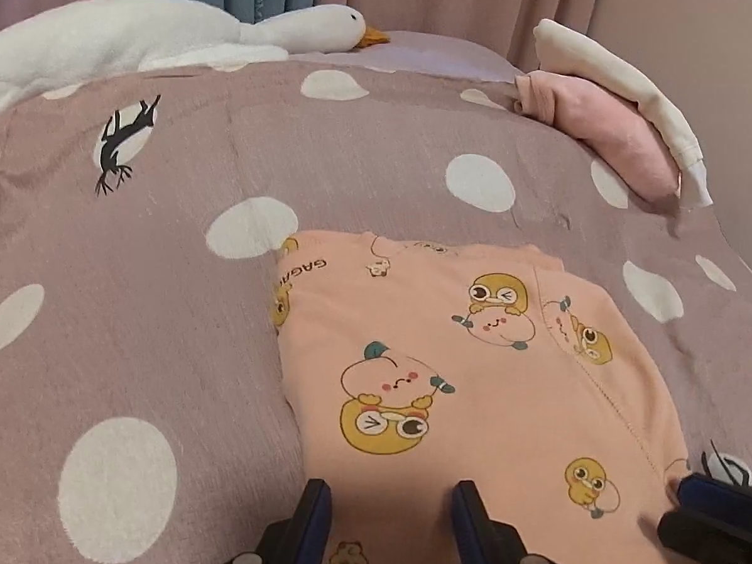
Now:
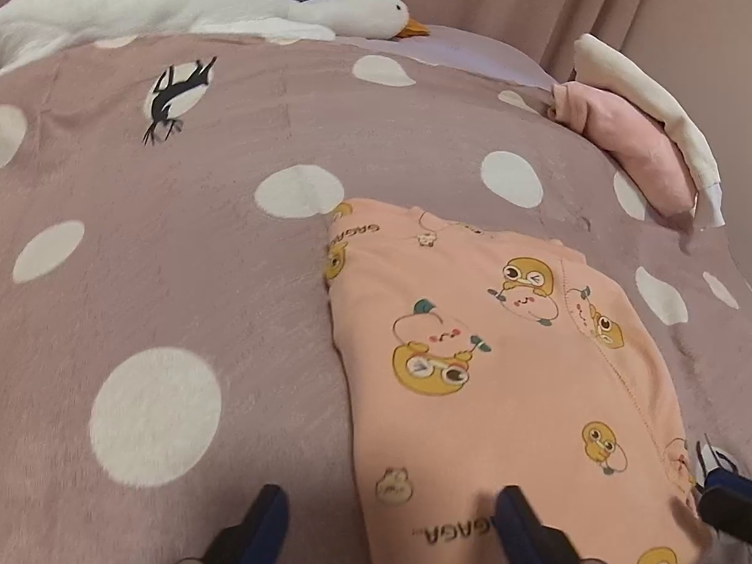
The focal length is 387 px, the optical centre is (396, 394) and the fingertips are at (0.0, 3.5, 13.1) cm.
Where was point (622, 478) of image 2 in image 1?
[613, 519]
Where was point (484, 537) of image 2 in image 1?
out of view
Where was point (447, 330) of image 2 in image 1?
[402, 374]
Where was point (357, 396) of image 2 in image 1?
[306, 460]
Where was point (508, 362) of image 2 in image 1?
[477, 401]
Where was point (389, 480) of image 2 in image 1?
[342, 554]
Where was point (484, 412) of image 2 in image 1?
[447, 467]
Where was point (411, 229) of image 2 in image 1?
[362, 258]
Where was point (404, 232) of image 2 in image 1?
[353, 264]
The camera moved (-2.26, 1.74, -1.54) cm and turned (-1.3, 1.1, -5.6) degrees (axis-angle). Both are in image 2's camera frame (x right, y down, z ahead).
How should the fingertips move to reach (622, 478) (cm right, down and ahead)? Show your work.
In image 1: (613, 519)
Lens distortion: too large to triangulate
Depth by eye: about 15.3 cm
Right of the camera: about 10.4 cm
Down from the camera: about 3.8 cm
From the fingertips = (right, down, depth) - fingertips = (10.4, 3.8, 15.3) - (0.0, 3.5, 13.1) = (10.4, 0.3, 2.2) cm
Would the fingertips close on that exact spot? no
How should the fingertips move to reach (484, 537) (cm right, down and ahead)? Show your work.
In image 1: out of view, so can't triangulate
Depth by eye: about 12.7 cm
Right of the camera: about 3.1 cm
Down from the camera: about 5.0 cm
From the fingertips = (right, down, depth) - fingertips = (3.1, 5.0, 12.7) - (0.0, 3.5, 13.1) = (3.1, 1.5, -0.4) cm
Would the fingertips close on that exact spot? maybe
